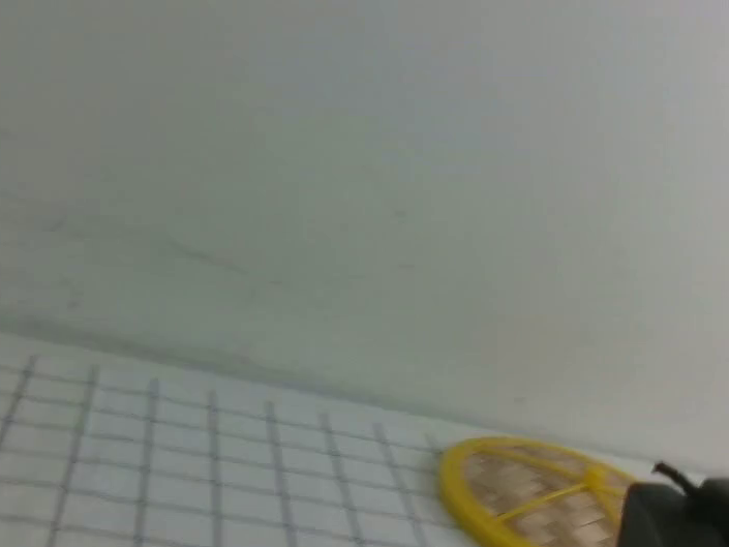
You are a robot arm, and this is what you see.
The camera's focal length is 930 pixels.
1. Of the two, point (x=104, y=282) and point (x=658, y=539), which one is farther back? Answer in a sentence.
Point (x=104, y=282) is farther.
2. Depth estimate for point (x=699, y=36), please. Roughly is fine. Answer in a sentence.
It's 696 mm away.
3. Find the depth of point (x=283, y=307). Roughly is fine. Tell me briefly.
707 mm.
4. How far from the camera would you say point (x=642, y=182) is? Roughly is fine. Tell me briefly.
About 728 mm.
